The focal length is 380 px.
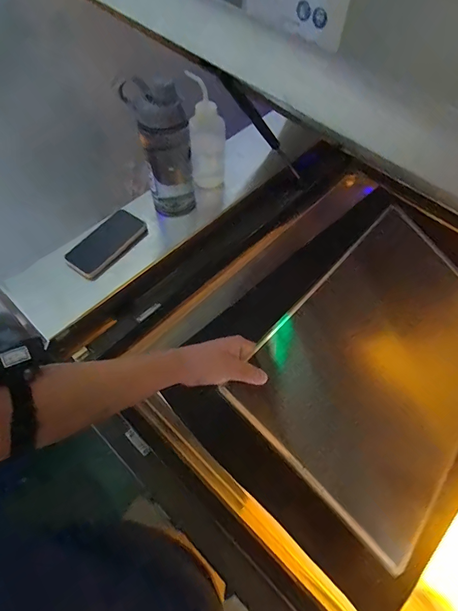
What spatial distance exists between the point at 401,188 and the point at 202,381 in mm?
715

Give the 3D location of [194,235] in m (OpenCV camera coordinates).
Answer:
(-0.071, -0.143, 0.781)

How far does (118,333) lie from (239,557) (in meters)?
0.424

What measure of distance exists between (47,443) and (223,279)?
427mm

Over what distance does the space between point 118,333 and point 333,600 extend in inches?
20.88

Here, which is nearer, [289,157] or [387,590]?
[387,590]

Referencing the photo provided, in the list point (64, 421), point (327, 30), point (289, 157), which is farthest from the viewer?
point (289, 157)

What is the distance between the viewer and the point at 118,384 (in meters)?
0.483

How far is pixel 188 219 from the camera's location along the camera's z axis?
79.9 cm

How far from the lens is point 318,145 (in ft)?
3.010

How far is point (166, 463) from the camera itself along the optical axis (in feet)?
1.974

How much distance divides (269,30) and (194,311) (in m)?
0.575

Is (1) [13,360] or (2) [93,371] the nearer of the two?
(1) [13,360]

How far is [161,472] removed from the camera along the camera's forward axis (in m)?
0.598

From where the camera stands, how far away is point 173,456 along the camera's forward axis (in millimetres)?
608

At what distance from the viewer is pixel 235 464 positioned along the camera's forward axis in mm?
586

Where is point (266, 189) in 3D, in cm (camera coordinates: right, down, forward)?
(8.2, -25.4, 84.1)

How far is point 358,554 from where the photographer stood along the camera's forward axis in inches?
21.29

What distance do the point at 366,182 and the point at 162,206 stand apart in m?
0.504

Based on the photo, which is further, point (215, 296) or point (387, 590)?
point (215, 296)

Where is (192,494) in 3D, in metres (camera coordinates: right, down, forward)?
(-0.058, 0.300, 0.608)

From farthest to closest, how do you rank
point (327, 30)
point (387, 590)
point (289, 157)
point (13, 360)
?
point (289, 157)
point (327, 30)
point (387, 590)
point (13, 360)

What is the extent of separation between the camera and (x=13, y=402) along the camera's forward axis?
413 mm
